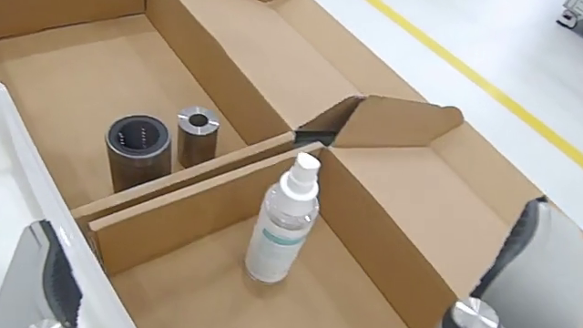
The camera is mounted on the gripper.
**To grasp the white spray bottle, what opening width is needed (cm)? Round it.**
around 4 cm

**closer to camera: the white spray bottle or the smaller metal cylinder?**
the white spray bottle

